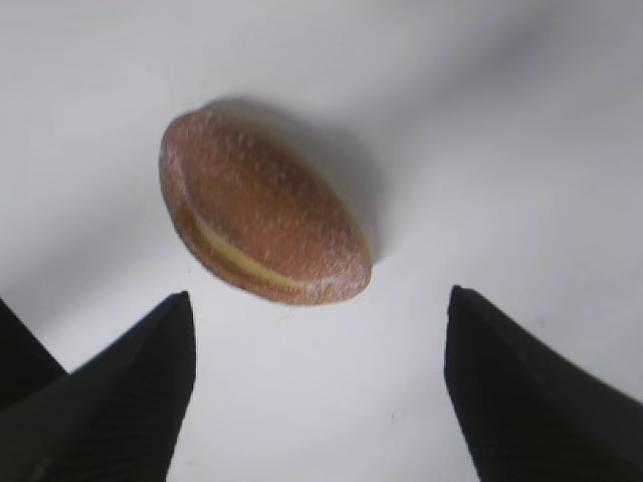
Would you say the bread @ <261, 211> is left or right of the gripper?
Left
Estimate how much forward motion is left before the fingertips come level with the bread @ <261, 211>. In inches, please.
2.8 inches
